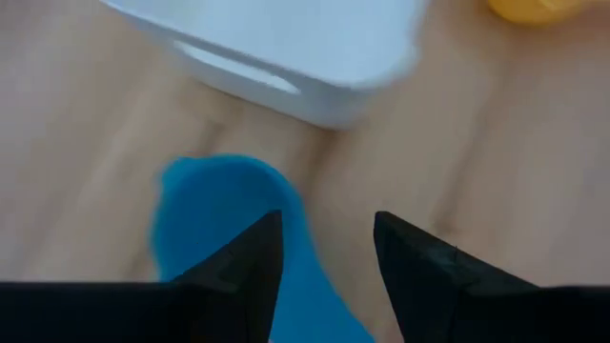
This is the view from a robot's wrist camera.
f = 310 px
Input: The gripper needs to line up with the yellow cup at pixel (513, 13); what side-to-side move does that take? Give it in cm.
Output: Roughly 10.8 cm right for the yellow cup at pixel (513, 13).
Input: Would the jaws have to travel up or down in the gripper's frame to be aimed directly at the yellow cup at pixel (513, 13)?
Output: In the end effector's frame, pointing straight at the yellow cup at pixel (513, 13) requires the gripper to move up.
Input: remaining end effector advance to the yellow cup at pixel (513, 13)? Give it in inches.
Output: Something like 4.0 in.
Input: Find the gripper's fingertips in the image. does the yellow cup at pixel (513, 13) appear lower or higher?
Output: In the image, the yellow cup at pixel (513, 13) appears higher than the gripper's fingertips.
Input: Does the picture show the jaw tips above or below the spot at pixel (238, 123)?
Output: The jaw tips appear below the spot at pixel (238, 123) in the picture.
